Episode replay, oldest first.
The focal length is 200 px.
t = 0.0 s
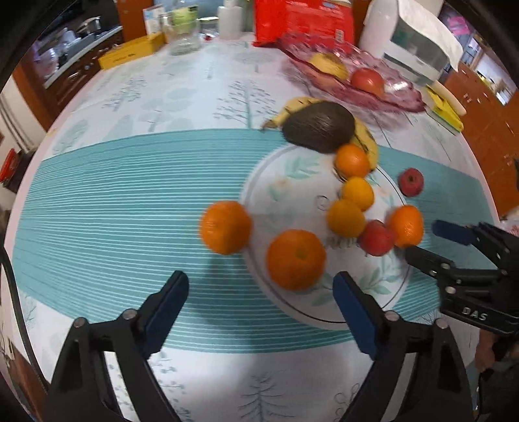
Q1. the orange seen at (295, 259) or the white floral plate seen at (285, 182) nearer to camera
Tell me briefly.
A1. The orange, by the look of it.

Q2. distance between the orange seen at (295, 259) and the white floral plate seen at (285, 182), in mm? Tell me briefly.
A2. Straight line: 90 mm.

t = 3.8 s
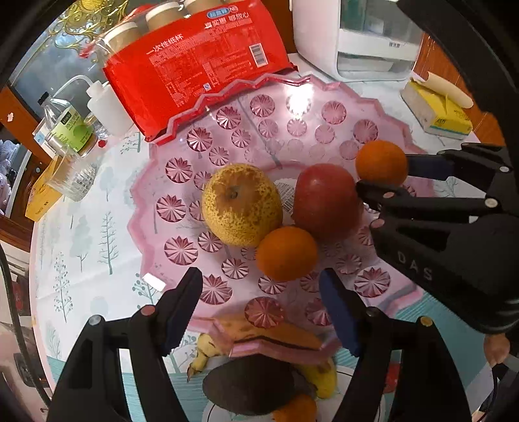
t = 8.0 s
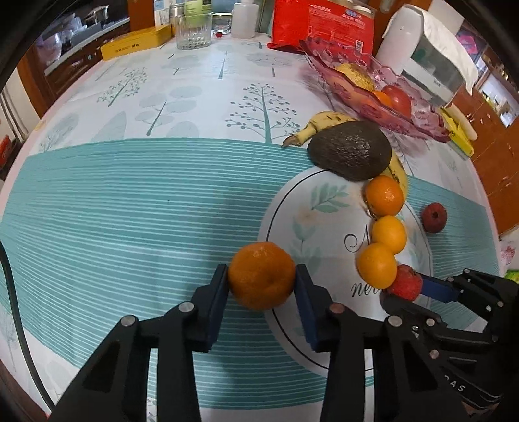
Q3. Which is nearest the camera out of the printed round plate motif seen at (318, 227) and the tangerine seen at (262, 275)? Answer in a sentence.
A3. The tangerine is in front.

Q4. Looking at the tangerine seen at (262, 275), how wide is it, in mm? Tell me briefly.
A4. About 37 mm, judging by the image.

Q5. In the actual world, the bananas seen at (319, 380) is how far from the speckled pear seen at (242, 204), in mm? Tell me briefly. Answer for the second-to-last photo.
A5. Looks like 159 mm.

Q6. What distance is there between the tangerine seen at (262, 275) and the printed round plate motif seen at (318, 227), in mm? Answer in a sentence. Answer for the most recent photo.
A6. The distance is about 79 mm.

